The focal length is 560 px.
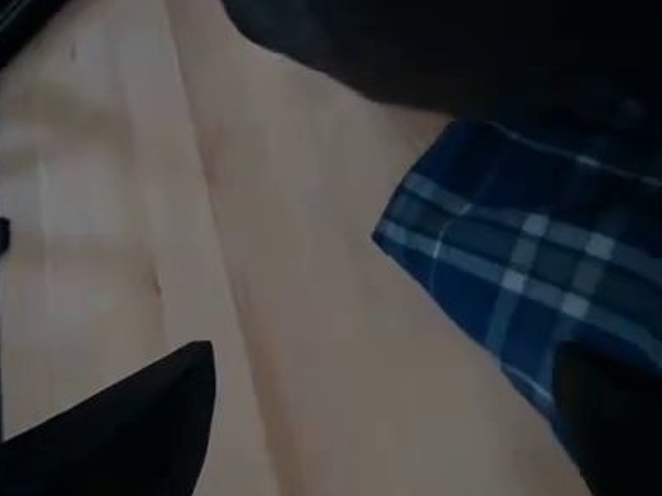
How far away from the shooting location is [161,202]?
12.53 inches

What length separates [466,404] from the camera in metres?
0.194

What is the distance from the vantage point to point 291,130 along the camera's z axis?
279 mm

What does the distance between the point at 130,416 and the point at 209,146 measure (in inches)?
9.95

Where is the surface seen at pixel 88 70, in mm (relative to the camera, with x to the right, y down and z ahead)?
(-176, -128, 406)

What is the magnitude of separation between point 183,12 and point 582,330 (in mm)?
310

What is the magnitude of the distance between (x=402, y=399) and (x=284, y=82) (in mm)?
172

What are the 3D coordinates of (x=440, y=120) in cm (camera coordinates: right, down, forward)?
(4.6, -5.3, 23.3)

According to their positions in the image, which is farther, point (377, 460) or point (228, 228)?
point (228, 228)

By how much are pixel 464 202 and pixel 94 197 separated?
25.2cm

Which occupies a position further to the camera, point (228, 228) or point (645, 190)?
point (228, 228)

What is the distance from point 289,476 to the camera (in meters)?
0.224

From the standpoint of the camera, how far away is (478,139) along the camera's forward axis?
0.686 ft

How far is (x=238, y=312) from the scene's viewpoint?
0.867ft

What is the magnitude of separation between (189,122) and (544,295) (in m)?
0.227

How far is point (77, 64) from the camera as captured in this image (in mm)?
418

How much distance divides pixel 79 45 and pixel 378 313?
0.341 metres

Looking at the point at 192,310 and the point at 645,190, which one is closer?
the point at 645,190

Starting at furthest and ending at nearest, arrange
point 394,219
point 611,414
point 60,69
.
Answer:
1. point 60,69
2. point 394,219
3. point 611,414

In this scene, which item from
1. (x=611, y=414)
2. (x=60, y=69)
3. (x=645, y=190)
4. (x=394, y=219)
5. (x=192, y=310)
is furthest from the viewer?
(x=60, y=69)

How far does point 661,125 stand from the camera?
177 millimetres

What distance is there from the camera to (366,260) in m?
0.233

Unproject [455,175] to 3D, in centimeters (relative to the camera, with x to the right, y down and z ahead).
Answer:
(4.7, -2.7, 21.1)
